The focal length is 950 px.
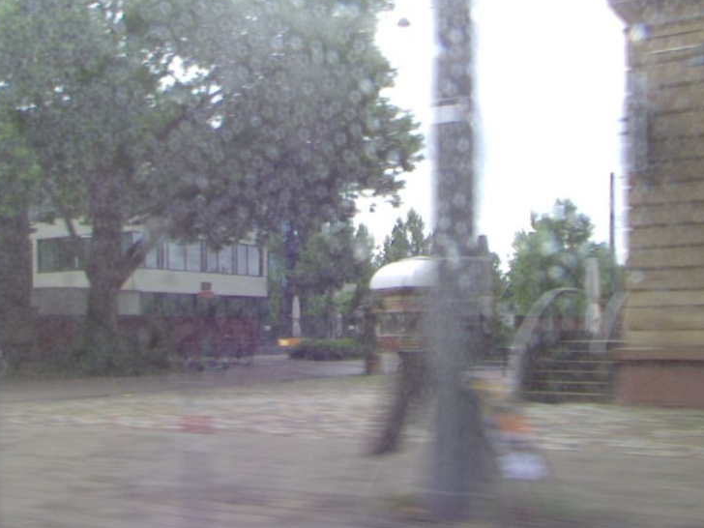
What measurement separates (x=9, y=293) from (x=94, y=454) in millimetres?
29288

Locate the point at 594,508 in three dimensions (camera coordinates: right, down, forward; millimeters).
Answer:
(1822, 1780, 7229)

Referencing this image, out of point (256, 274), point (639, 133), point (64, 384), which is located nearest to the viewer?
point (639, 133)

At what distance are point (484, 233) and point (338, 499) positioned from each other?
7.93 feet

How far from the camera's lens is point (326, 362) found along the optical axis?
42176mm

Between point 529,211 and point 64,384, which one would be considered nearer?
point 64,384

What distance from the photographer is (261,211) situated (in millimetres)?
43247

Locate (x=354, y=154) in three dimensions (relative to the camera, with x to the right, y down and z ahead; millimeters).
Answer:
(27, -3618, 33307)

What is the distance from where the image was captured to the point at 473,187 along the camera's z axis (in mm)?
6915

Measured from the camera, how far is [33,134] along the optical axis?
88.6 ft

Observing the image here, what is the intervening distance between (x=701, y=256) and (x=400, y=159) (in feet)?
63.8

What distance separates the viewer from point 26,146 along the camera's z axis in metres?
25.2

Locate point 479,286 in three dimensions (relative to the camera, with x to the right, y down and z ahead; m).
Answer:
(0.90, 0.16, 6.89)

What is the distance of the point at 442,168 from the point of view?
6.98 metres

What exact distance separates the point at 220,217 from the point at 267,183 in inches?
351

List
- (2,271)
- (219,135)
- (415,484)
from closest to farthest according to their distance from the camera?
(415,484)
(219,135)
(2,271)

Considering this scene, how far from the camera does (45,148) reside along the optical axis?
27478mm

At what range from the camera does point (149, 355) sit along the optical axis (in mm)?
34071

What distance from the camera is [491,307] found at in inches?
277

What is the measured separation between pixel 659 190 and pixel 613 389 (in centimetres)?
301

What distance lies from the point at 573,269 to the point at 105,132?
100 feet

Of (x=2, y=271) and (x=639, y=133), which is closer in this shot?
(x=639, y=133)

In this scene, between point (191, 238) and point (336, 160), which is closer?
point (336, 160)
